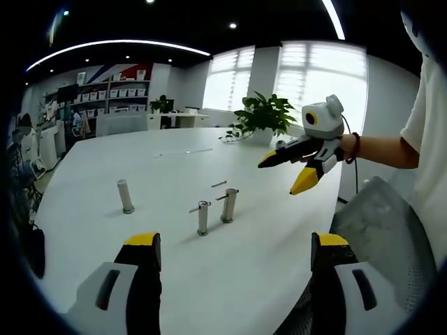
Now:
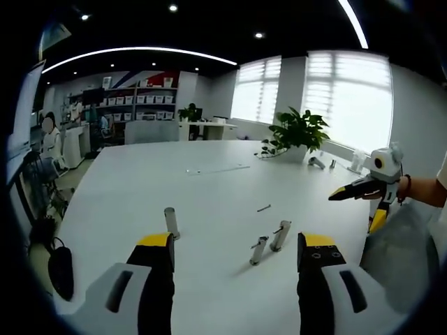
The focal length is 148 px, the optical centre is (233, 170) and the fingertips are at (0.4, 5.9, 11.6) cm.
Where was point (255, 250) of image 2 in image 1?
[198, 217]
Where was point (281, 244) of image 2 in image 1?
[231, 215]
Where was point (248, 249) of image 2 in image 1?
[189, 214]
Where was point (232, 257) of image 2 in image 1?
[182, 227]
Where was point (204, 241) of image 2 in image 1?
[156, 213]
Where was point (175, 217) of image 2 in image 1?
[127, 188]
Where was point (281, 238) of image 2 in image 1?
[230, 208]
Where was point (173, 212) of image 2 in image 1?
[125, 184]
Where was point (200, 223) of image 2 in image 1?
[155, 198]
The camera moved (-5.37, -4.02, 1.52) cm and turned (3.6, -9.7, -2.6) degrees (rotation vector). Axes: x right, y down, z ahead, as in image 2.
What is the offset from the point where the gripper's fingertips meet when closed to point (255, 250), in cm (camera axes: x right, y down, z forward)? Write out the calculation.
In image 1: (198, 217)
Lens distortion: too large to triangulate
Depth ≈ 20.6 cm
Right of the camera ≈ 3.3 cm
Down from the camera ≈ 12.6 cm
From the fingertips = (right, down, depth) − fingertips = (3.3, 12.6, 20.6) − (0.4, 5.9, 11.6) = (2.9, 6.7, 9.0) cm
Would closing now pinch that exact spot? no
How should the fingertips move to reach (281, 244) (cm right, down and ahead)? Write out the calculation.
In image 1: (231, 215)
Lens distortion: too large to triangulate
Depth ≈ 24.3 cm
Right of the camera ≈ 8.9 cm
Down from the camera ≈ 14.0 cm
From the fingertips = (right, down, depth) − fingertips = (8.9, 14.0, 24.3) − (0.4, 5.9, 11.6) = (8.5, 8.1, 12.7) cm
Would closing now pinch that exact spot? no
